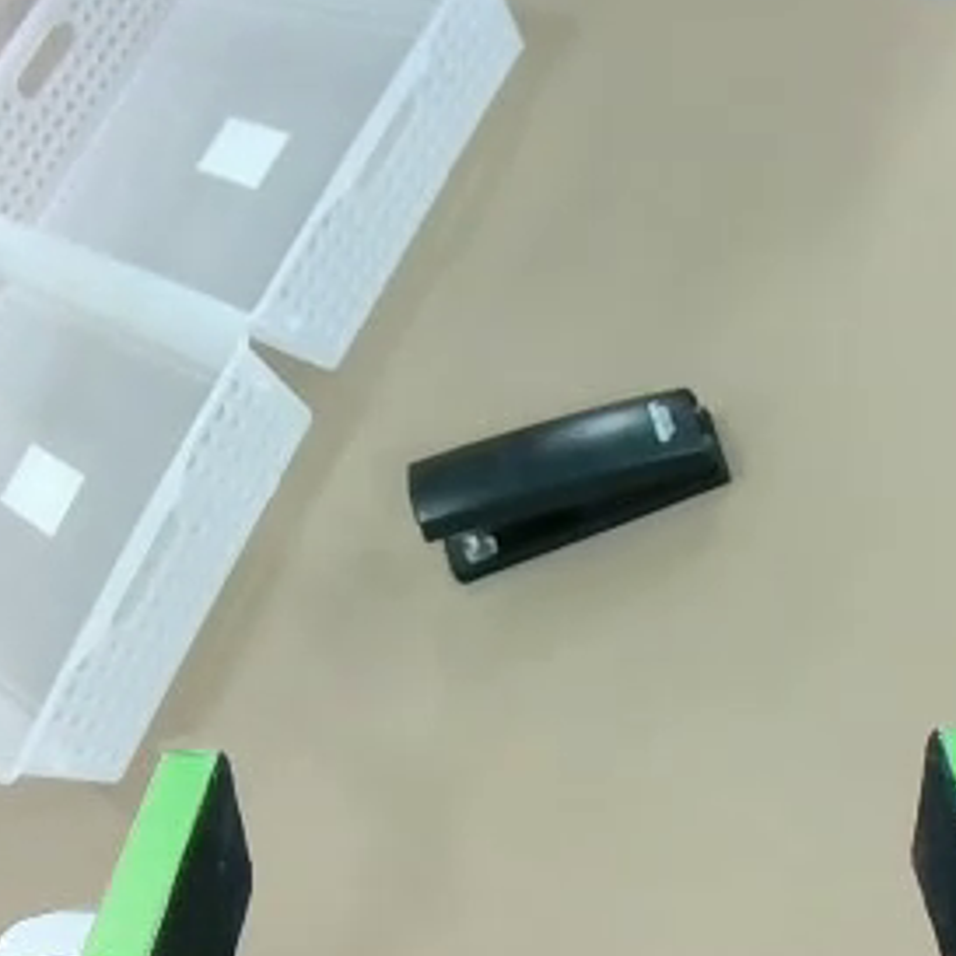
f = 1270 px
Please compare the small black stapler and the small white label at [246, 148] and say which is nearer to the camera.
=> the small black stapler
What is the longest measurement of the small black stapler?
=> approx. 4.5 in
Estimate, in the real 3D scene, the distance from the small black stapler at [509, 499] to the small white label at [246, 148].
=> approx. 11.9 in
